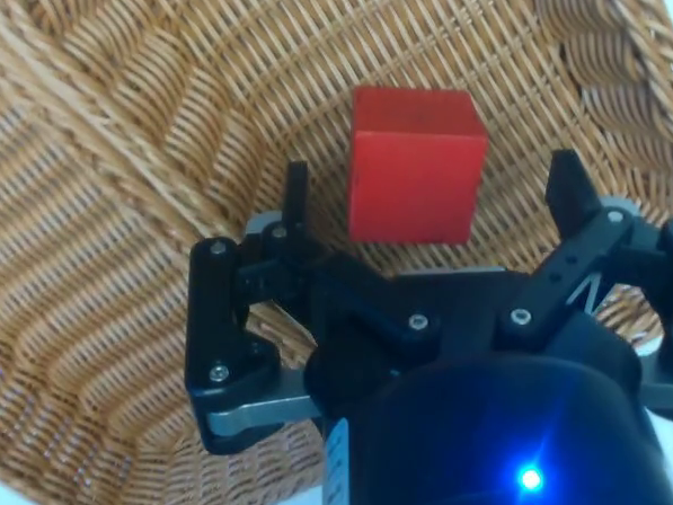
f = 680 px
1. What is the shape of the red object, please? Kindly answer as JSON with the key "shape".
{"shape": "cube"}
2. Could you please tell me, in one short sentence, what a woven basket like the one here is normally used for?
It is normally used for storing or carrying things.
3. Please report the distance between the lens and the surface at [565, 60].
About 301 mm
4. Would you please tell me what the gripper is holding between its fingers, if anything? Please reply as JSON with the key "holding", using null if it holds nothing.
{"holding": null}
